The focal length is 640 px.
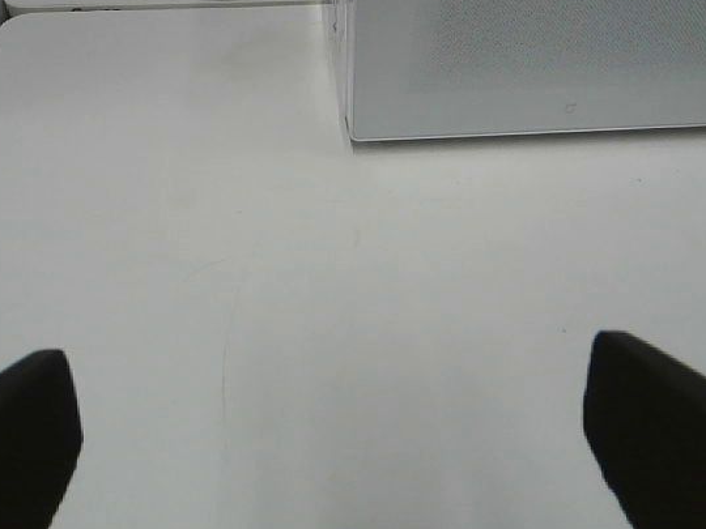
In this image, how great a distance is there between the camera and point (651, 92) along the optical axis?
50.8 centimetres

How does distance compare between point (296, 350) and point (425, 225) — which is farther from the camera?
point (425, 225)

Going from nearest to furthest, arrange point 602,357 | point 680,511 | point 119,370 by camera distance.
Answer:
point 680,511 → point 602,357 → point 119,370

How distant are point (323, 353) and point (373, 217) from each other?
0.12 metres

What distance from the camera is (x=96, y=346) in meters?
0.41

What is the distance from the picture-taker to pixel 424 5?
0.43m

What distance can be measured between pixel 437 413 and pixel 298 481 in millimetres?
89

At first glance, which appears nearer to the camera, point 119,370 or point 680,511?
point 680,511

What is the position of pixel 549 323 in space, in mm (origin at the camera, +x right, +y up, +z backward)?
(127, -38, -425)

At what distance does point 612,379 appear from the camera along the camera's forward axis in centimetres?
11.4

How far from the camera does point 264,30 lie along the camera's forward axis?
0.66m

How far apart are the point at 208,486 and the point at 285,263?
16.3cm

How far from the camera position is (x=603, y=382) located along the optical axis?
117 mm

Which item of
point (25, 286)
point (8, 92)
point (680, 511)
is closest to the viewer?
point (680, 511)

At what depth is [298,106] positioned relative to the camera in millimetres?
578

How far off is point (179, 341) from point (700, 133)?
1.478ft

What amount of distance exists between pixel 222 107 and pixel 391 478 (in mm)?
366

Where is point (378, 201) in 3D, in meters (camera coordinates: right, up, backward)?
(0.020, 0.049, -0.497)

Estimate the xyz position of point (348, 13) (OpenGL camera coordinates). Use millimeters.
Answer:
(-3, 179, -456)

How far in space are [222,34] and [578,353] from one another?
0.47m

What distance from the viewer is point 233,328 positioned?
0.42m

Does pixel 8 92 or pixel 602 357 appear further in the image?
pixel 8 92

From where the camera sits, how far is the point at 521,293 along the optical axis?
0.44 m
